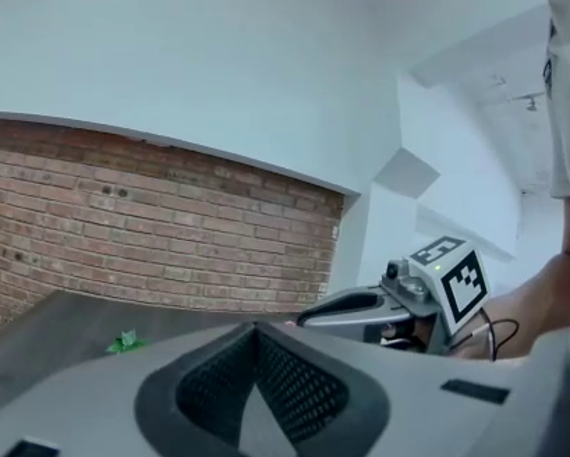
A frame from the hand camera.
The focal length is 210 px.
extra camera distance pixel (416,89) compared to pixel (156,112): 0.345 m
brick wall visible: yes
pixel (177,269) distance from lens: 0.800 m
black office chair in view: no
